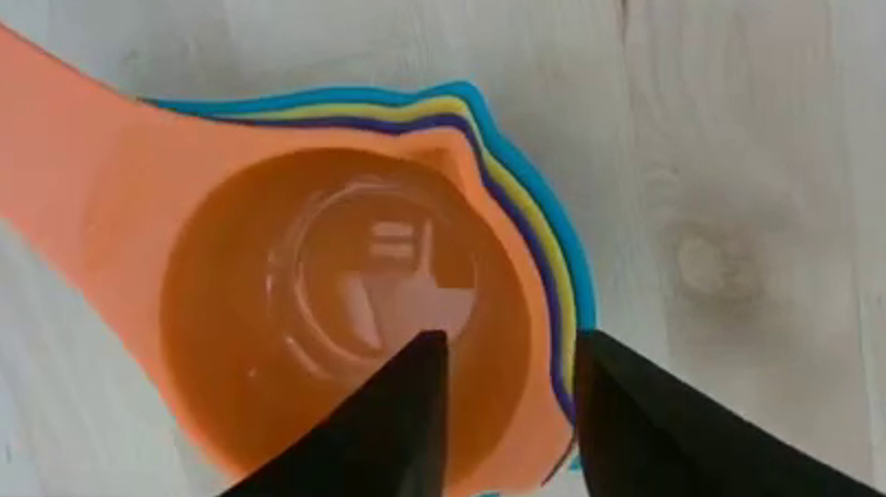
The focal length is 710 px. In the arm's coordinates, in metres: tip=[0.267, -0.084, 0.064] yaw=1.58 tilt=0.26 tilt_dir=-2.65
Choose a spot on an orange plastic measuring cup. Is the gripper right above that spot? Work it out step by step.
Orange plastic measuring cup: at (308, 302)
Spot straight below the gripper: (510, 335)
Error right in the image: about -0.043 m
Error up in the image: about 0.000 m
Image right, in the arm's axes = (cos(yaw), sin(yaw)) = (cos(1.58), sin(1.58)) = (-0.009, 1.000)
Image up, in the arm's axes = (-sin(yaw), cos(yaw)) = (-1.000, -0.009)
Move = error right * image right + error up * image up = -0.043 * (-0.009, 1.000) + 0.000 * (-1.000, -0.009) = (0.000, -0.043) m
New position = tip + move = (0.267, -0.084) + (0.000, -0.043) = (0.267, -0.127) m
Distance to move = sqrt(0.000^2 + (-0.043)^2) = 0.043 m
Lined up (within 0.02 m)? 0.043 >= 0.02, so no
